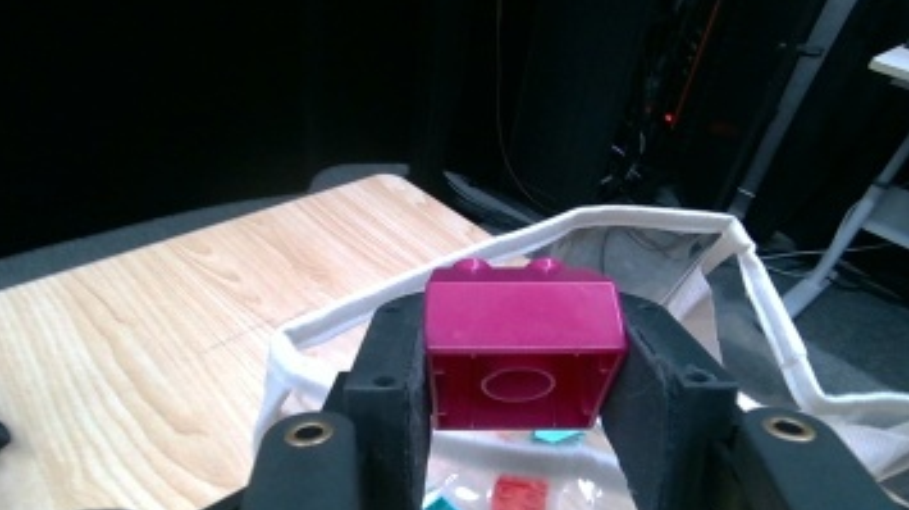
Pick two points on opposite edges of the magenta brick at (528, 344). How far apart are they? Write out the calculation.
Physical span ≈ 3.2 cm
Opposite edges: (426, 344), (626, 344)
Apparent span = 626 − 426 = 200 px
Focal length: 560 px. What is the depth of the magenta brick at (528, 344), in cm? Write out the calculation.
Distance from the camera = focal length × physical span / apparent span = 560 × 3.2 / 200 = 9.0 cm
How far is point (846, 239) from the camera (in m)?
1.655
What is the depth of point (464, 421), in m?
0.100
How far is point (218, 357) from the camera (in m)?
0.417
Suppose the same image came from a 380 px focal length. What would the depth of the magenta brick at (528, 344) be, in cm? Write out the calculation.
Distance from the camera = focal length × physical span / apparent span = 380 × 3.2 / 200 = 6.1 cm
